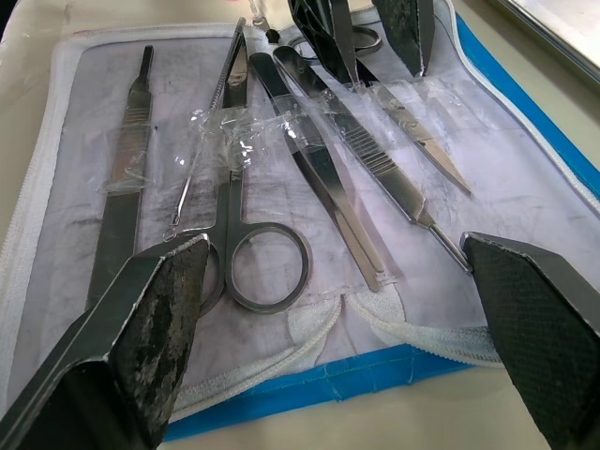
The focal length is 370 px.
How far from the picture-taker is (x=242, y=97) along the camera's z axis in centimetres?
13.6

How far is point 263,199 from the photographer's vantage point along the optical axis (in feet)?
0.367

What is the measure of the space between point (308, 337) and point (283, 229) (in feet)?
0.102

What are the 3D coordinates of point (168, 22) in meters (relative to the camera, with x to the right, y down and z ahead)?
(-0.063, -0.095, 0.173)

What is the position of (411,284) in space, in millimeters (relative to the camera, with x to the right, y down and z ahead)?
(29, 16, 95)

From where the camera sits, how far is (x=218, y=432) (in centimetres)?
7.6

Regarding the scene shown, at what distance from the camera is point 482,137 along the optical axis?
12.3cm

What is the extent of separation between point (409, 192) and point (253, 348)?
0.062 metres

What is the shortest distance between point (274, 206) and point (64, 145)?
3.03 inches

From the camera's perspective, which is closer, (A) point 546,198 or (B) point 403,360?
(B) point 403,360

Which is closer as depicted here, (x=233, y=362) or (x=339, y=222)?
(x=233, y=362)

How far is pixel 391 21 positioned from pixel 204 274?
130 mm

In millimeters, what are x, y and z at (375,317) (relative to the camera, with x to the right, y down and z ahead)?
(18, 23, 90)

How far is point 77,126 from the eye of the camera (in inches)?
5.11

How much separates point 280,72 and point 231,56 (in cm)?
2.4

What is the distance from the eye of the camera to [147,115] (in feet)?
0.430

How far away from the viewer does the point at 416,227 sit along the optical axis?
105 millimetres

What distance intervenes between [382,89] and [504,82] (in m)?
0.047

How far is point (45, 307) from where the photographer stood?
0.090m

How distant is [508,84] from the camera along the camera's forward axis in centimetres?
13.8

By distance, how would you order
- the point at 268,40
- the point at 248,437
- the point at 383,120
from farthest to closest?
the point at 268,40, the point at 383,120, the point at 248,437

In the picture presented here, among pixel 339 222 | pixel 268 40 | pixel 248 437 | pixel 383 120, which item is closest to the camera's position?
pixel 248 437

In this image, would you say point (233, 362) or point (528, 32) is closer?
point (233, 362)
